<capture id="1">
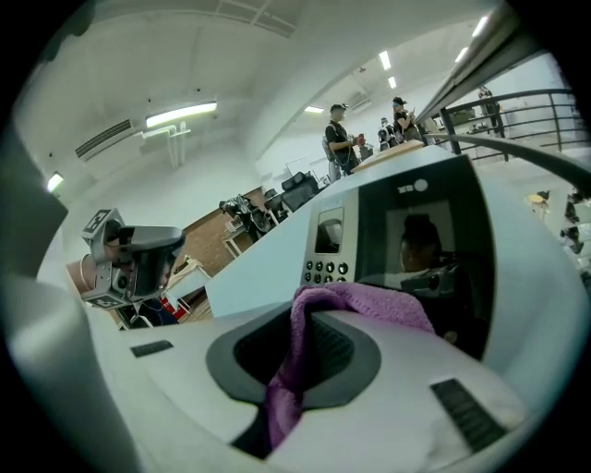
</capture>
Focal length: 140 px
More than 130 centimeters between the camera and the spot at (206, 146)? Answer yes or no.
Yes

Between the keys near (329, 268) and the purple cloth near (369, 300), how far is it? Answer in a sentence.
It comes to 4.4 centimeters.

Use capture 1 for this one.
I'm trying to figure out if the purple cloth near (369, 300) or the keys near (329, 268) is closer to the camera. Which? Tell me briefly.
The purple cloth.

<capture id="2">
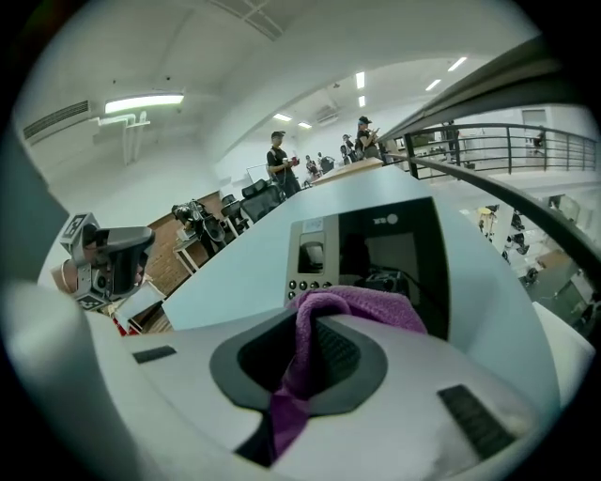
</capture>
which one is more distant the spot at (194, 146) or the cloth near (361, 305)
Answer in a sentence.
My answer is the spot at (194, 146).

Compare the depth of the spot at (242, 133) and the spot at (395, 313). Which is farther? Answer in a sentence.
The spot at (242, 133) is deeper.

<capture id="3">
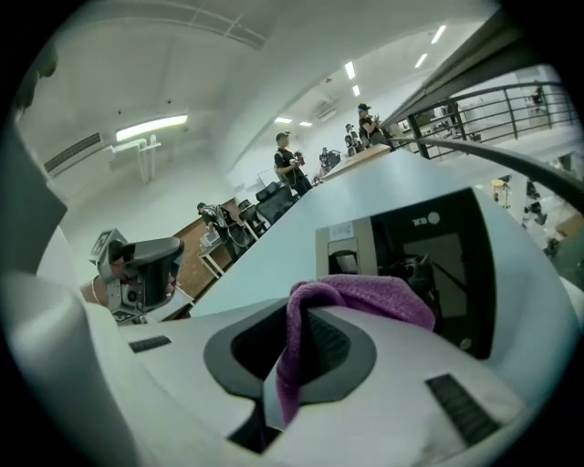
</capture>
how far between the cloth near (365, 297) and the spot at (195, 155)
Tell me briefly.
approx 459.3 centimeters

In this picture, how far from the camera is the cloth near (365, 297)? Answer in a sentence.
The camera is 8.8 centimeters from the cloth near (365, 297).

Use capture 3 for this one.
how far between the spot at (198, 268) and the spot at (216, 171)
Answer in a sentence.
It's about 269.9 centimeters.

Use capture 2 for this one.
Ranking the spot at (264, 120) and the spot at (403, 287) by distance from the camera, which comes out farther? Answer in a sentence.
The spot at (264, 120) lies farther out.

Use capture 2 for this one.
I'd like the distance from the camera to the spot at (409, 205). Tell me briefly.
Somewhere near 10.3 centimeters.

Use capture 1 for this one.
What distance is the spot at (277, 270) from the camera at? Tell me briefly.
Close to 32.2 centimeters.

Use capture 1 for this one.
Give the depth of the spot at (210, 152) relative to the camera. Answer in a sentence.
The spot at (210, 152) sits about 304.2 centimeters away.

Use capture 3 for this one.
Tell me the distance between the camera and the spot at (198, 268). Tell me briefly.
Roughly 276.8 centimeters from the viewpoint.

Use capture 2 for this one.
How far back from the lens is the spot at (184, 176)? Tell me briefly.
Approximately 263.2 centimeters.

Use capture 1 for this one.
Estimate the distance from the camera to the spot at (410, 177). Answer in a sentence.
Its depth is about 8.1 centimeters.

